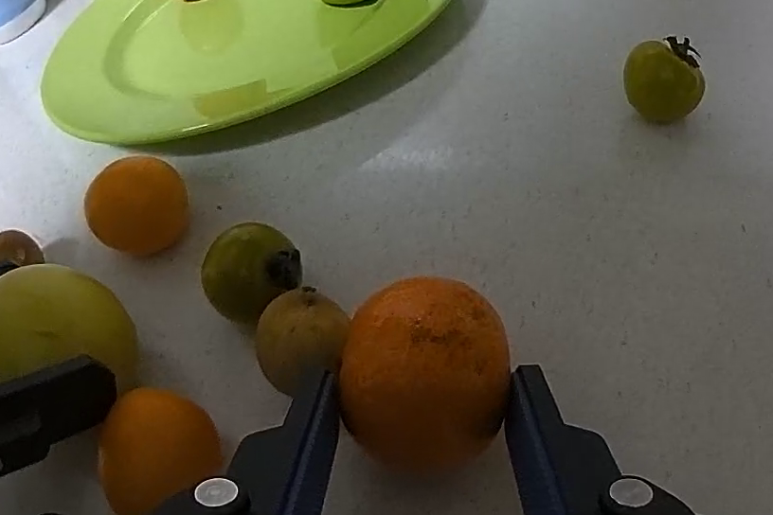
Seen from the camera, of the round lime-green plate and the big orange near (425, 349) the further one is the round lime-green plate.
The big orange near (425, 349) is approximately 1.3 inches in width.
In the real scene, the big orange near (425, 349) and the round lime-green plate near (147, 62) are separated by 8.9 inches, point to point.
